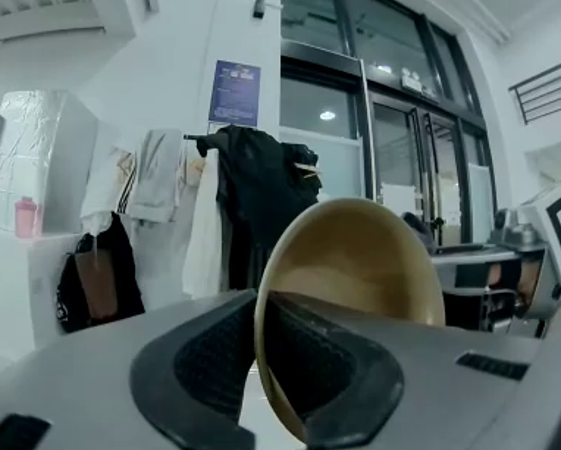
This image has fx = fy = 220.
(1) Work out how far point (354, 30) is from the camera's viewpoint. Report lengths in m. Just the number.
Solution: 1.919
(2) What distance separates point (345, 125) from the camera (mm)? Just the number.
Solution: 1954
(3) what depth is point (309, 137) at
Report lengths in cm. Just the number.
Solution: 175.5
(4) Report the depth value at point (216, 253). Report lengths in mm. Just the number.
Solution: 812
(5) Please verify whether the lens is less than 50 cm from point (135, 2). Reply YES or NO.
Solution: NO
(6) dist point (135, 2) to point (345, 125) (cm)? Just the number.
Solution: 198.3
